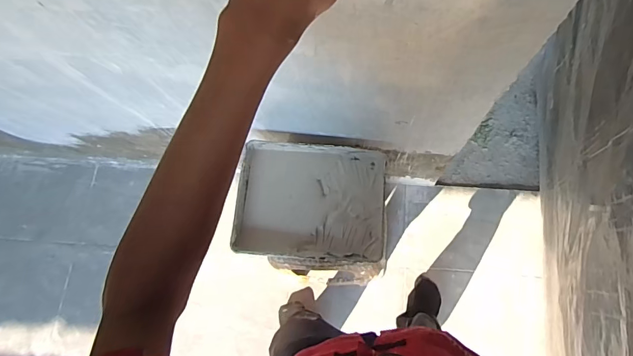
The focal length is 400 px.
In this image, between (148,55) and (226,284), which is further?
(226,284)

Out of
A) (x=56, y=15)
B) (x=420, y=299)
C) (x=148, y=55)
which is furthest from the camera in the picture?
(x=420, y=299)

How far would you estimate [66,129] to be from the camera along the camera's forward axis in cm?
121.4

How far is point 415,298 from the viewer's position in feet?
4.348

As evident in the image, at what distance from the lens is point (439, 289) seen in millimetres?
1320

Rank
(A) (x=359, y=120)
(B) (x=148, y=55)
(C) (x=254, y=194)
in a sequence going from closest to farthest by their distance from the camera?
(B) (x=148, y=55) → (A) (x=359, y=120) → (C) (x=254, y=194)

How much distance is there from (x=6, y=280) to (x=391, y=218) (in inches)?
55.24

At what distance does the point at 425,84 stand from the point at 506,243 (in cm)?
91.3

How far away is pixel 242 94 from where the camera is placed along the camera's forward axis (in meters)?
0.273

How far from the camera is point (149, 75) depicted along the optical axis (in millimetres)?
754

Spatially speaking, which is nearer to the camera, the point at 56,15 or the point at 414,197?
the point at 56,15

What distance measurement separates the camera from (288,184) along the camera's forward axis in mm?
1013

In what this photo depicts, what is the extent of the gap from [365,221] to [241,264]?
1.952 ft

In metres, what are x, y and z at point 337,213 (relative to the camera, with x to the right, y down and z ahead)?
(0.056, 0.086, 0.977)

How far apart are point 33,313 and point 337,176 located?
1.290 meters

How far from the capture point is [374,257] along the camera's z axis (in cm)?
93.0

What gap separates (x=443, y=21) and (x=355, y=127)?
441 millimetres

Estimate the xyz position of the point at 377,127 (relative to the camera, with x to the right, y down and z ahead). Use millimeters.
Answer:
(144, -117, 900)

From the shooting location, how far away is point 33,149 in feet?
5.139

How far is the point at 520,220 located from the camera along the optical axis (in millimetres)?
1335

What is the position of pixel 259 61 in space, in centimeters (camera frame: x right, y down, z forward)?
(-3.6, -7.6, 26.2)

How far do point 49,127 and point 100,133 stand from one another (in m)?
0.128

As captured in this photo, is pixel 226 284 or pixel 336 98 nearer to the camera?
pixel 336 98
